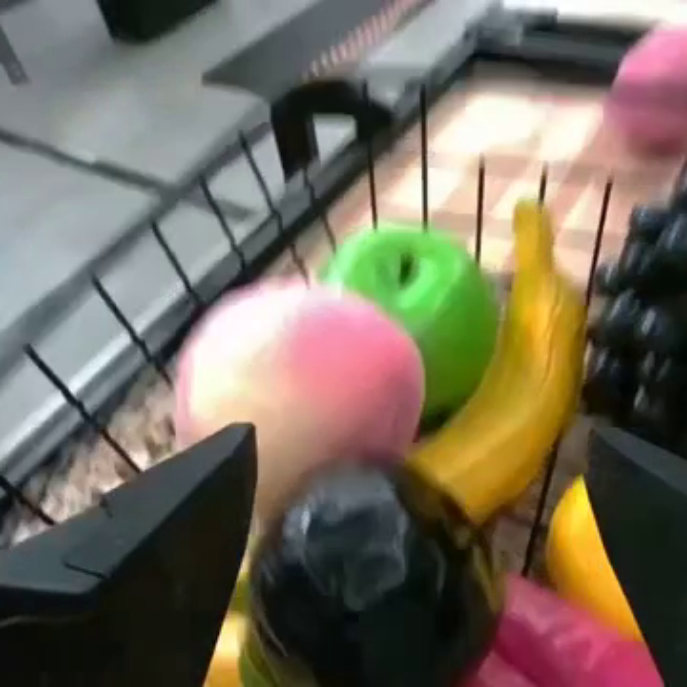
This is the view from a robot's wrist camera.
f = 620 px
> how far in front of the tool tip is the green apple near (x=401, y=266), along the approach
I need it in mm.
146
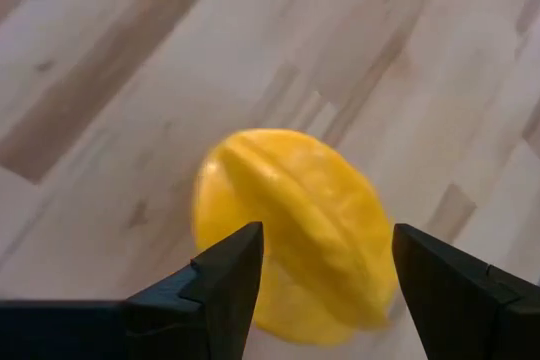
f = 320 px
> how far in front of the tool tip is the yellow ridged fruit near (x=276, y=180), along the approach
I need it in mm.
28
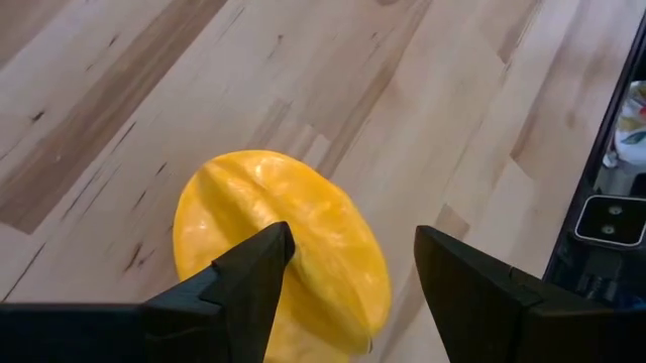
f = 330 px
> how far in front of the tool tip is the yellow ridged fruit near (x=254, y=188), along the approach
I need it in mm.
29
